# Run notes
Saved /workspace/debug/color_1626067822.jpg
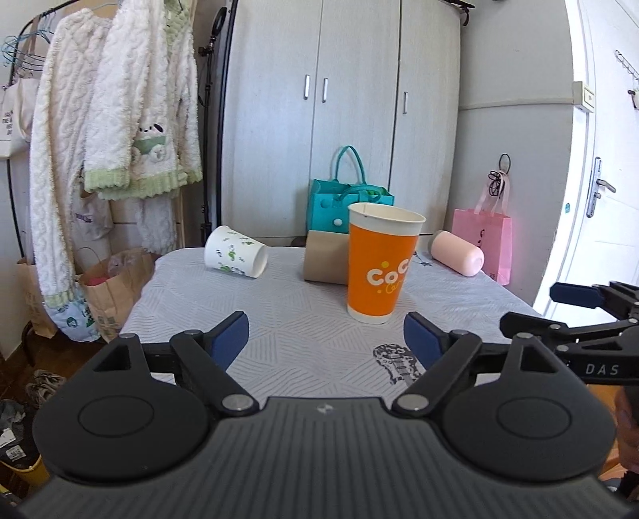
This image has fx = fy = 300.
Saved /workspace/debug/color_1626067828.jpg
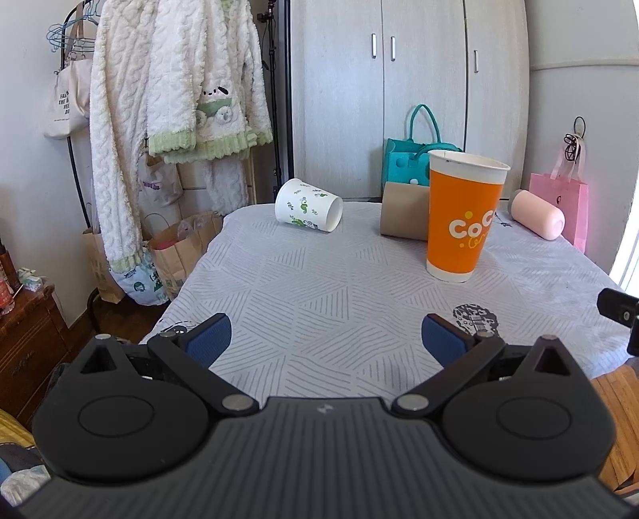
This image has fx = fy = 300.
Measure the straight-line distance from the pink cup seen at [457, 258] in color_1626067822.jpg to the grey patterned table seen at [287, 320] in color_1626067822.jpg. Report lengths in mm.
A string stretched from the pink cup seen at [457, 258] in color_1626067822.jpg to the grey patterned table seen at [287, 320] in color_1626067822.jpg would measure 346 mm.
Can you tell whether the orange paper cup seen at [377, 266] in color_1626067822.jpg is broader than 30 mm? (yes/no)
yes
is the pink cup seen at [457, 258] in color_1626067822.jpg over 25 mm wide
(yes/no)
yes
